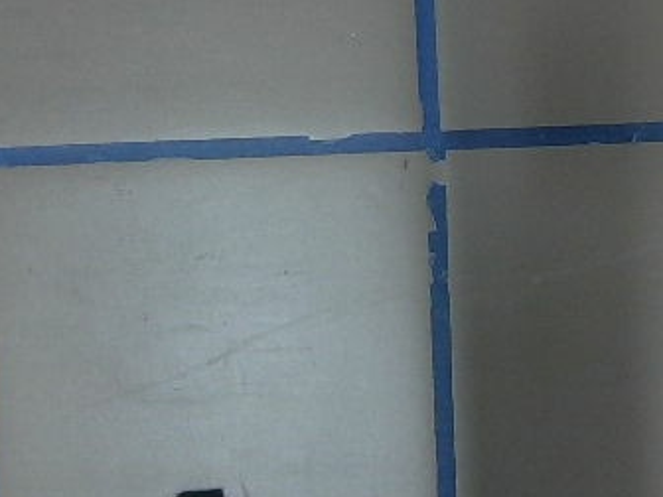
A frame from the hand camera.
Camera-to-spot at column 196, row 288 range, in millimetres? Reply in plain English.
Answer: It's about 483 mm away.
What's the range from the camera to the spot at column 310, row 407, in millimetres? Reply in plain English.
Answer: Roughly 488 mm from the viewpoint.
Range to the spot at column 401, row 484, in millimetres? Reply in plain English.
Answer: Around 490 mm.
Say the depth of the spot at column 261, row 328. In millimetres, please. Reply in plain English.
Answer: About 483 mm from the camera.
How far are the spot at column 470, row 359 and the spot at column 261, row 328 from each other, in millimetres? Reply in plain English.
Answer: Estimated: 109 mm.
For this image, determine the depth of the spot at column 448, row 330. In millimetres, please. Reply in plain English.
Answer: Depth: 474 mm.
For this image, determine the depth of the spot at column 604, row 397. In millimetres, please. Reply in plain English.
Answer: Roughly 471 mm.
